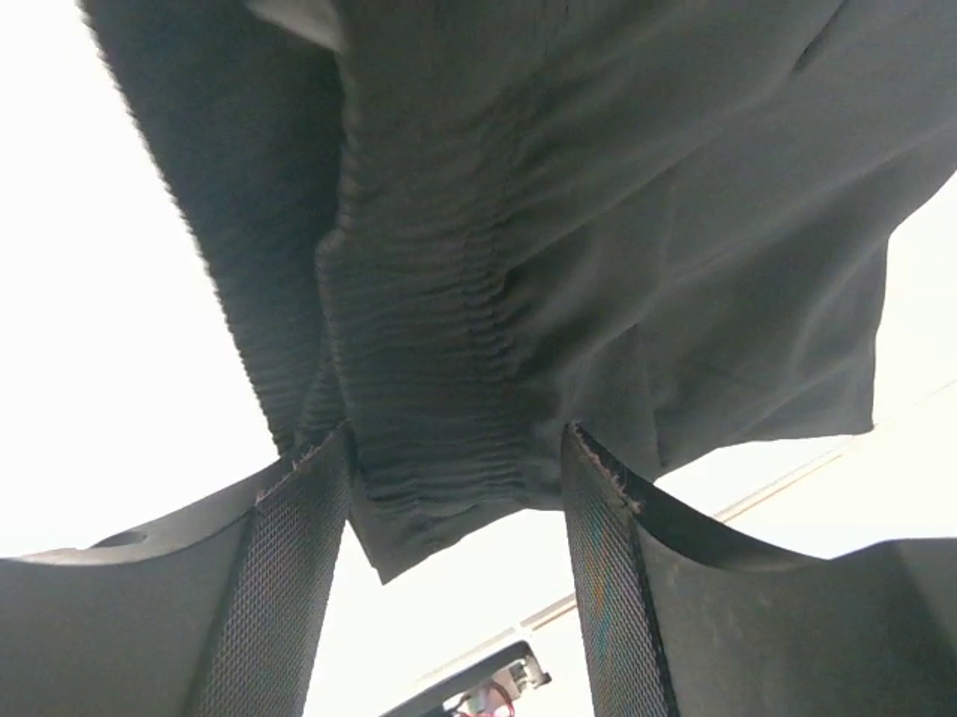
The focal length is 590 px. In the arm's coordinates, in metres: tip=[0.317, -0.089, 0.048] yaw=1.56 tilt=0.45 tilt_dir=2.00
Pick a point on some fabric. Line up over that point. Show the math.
Fabric: pixel (500, 223)
Where the gripper would land: (454, 429)
Offset right in the image: about 0.013 m
Offset up in the image: about 0.053 m
Image right, in the arm's axes = (cos(yaw), sin(yaw)) = (cos(1.56), sin(1.56)) = (0.011, 1.000)
Image up, in the arm's axes = (-sin(yaw), cos(yaw)) = (-1.000, 0.011)
Move = offset right * image right + offset up * image up = 0.013 * (0.011, 1.000) + 0.053 * (-1.000, 0.011) = (-0.053, 0.014) m
New position = tip + move = (0.317, -0.089) + (-0.053, 0.014) = (0.264, -0.075) m
Distance to move = sqrt((-0.053)^2 + 0.014^2) = 0.055 m
Lined up before the move (within 0.02 m)? 0.055 >= 0.02, so no
